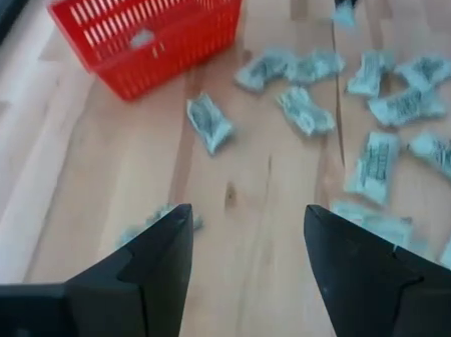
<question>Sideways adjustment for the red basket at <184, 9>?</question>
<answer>left by 0.05 metres</answer>
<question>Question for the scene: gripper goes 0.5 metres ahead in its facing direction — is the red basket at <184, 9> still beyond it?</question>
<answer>no</answer>
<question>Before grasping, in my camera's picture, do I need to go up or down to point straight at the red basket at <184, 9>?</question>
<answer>up</answer>
